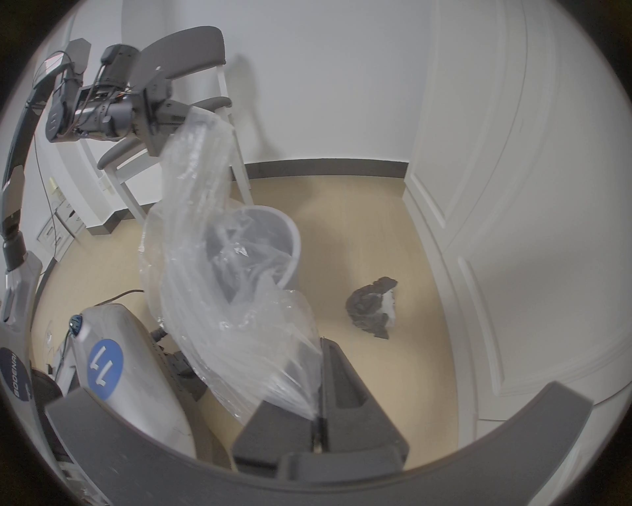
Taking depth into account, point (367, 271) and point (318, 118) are 69 cm apart.
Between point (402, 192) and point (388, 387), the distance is 78 cm.
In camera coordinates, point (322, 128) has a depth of 68 cm.
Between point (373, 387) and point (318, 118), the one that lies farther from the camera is point (318, 118).
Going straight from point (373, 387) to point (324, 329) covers 17 cm.
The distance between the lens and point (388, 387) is 29 cm.
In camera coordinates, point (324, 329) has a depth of 39 cm.
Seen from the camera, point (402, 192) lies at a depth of 74 cm.
